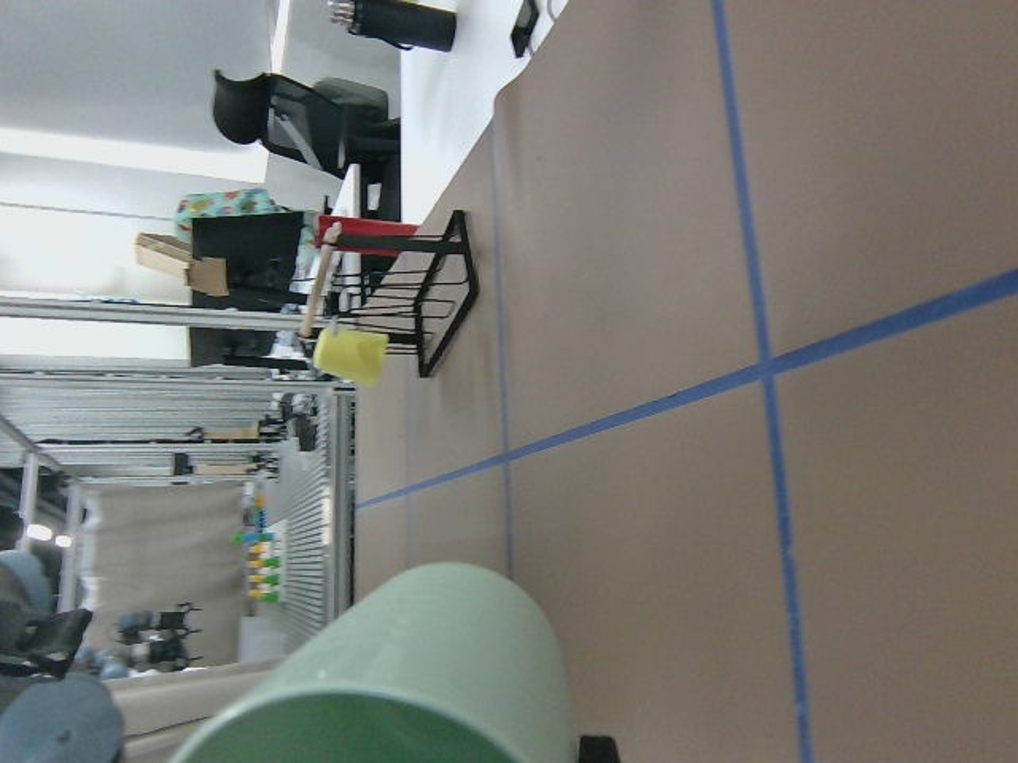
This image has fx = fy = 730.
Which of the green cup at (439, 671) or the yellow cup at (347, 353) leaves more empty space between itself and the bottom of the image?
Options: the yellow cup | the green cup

the yellow cup

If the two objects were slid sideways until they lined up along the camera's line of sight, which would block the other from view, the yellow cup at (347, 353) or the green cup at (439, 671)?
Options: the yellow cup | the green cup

the green cup

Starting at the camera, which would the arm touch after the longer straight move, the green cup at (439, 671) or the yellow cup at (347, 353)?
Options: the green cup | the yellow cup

the yellow cup

